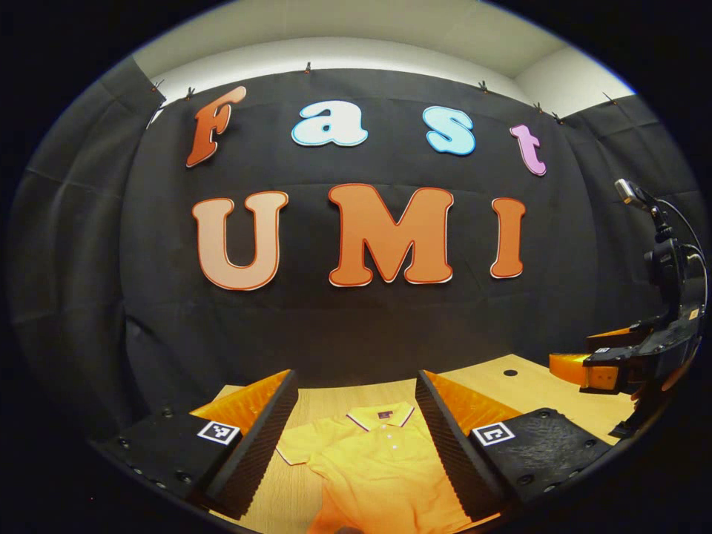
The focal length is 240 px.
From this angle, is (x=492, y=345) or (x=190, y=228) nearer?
(x=190, y=228)

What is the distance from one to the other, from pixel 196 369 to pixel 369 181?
0.898m

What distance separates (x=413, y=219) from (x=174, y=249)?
2.523 ft

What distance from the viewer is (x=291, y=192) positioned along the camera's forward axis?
65.1 centimetres

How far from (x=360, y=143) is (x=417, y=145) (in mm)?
192

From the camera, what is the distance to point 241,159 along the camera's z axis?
633 millimetres

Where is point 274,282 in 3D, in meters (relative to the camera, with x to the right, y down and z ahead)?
(-0.237, 0.052, 0.661)

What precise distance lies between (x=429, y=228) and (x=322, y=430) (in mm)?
696

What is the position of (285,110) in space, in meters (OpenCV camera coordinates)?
(-0.248, -0.631, 0.638)

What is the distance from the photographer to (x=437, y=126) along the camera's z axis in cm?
67.2

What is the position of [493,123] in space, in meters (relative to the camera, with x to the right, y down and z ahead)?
(0.574, -0.688, 0.693)

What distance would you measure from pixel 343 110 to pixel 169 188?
0.682m

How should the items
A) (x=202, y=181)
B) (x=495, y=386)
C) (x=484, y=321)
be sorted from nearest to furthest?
1. (x=495, y=386)
2. (x=202, y=181)
3. (x=484, y=321)

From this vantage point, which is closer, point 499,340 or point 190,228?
point 190,228

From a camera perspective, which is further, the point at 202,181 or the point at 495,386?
the point at 202,181

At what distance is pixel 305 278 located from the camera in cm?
66.7

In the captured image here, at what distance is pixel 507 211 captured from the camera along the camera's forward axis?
70.0cm

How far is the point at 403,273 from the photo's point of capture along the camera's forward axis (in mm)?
688

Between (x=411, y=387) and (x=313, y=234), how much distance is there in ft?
2.008

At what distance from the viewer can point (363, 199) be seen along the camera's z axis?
0.658 m

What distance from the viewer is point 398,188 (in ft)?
2.202

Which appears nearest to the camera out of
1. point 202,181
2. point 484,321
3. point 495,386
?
point 495,386

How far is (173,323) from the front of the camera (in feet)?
1.907
